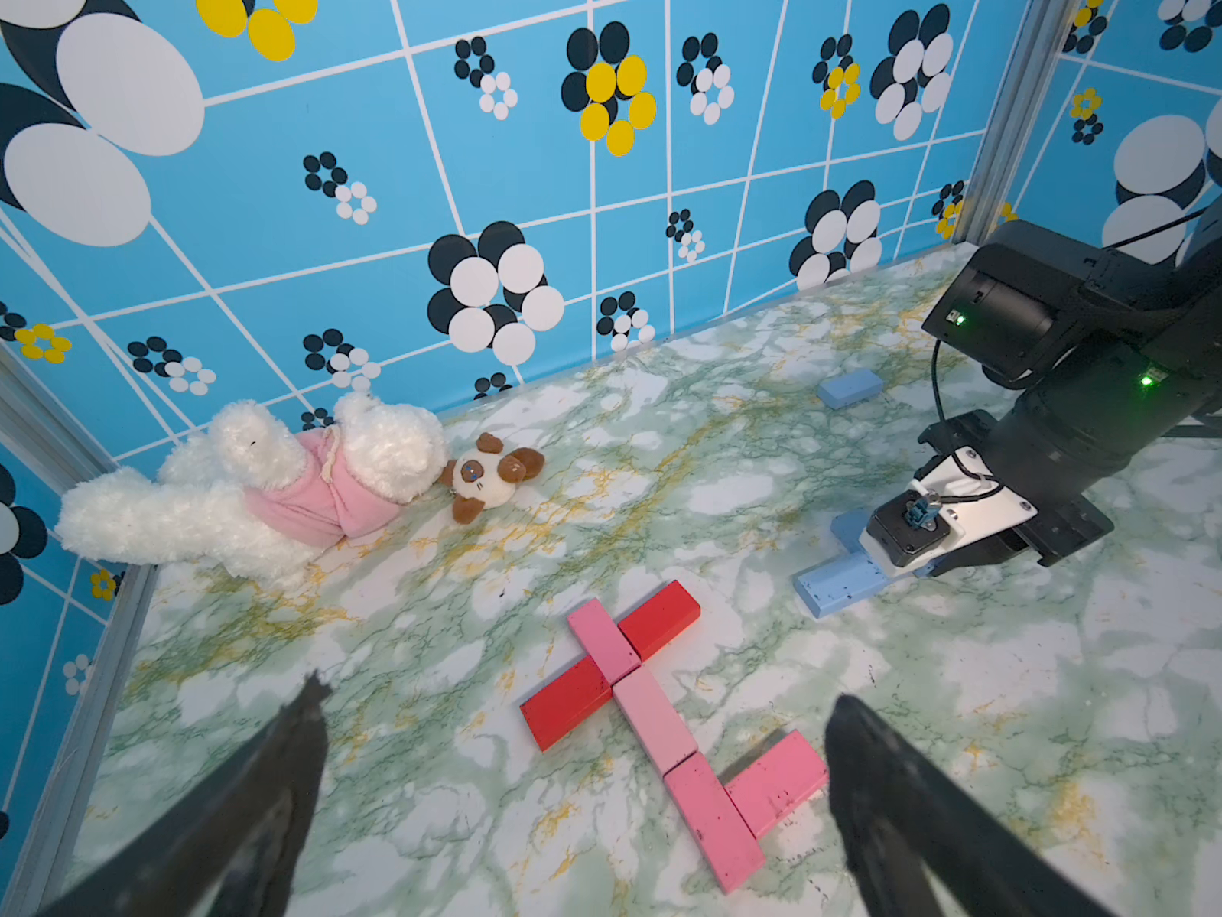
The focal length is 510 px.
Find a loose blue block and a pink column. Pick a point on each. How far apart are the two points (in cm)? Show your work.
Loose blue block: pixel (849, 388), depth ~ 55.7 cm
Pink column: pixel (653, 720), depth ~ 35.0 cm
Difference across the image ~ 33.5 cm
Depth difference = 55.7 - 35.0 = 20.7 cm
Distance = sqrt(difference across the image**2 + depth difference**2) = sqrt(33.5**2 + 20.7**2) = 39.4 cm
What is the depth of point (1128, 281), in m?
0.262
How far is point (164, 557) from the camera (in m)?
0.433
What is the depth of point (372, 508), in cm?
45.7
